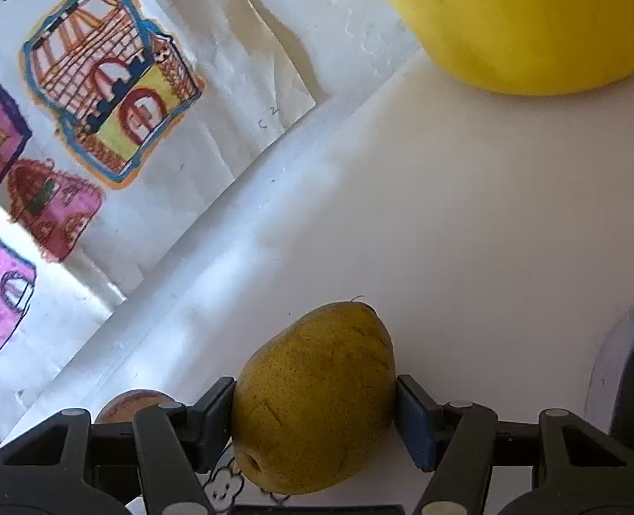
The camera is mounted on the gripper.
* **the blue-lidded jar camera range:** no blue-lidded jar in this image
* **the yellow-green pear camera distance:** 11 centimeters
